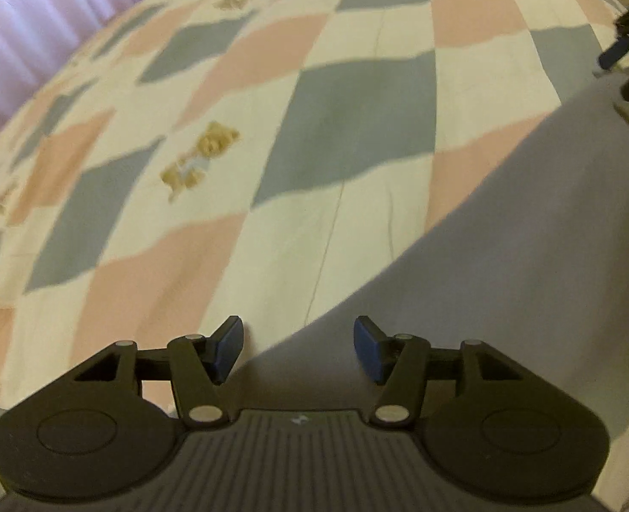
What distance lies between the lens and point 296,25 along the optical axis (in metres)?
0.275

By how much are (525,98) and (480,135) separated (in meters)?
0.069

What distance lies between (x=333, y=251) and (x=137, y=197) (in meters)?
0.158

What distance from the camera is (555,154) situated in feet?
0.520

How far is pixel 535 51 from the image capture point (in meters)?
0.210

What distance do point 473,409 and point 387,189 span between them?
0.145 m

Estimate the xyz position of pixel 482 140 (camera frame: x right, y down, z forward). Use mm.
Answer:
(115, -77, 186)

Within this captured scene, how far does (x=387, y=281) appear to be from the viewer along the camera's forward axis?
0.498 ft

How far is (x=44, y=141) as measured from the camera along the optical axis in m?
0.284

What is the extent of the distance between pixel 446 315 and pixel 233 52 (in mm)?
307

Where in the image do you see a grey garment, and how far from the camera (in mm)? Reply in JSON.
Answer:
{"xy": [518, 251], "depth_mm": 141}

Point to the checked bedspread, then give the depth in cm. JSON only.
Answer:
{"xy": [262, 153], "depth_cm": 20.8}

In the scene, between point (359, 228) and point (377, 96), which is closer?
point (359, 228)

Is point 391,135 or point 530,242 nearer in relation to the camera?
point 530,242

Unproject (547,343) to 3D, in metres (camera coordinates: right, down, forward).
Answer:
(0.115, 0.043, 0.122)

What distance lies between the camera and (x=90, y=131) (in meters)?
0.270

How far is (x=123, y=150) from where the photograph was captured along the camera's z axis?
243 mm

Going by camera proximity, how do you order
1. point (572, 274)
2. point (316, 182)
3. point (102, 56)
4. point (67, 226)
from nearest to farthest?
point (572, 274)
point (316, 182)
point (67, 226)
point (102, 56)

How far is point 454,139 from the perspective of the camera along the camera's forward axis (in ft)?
0.625
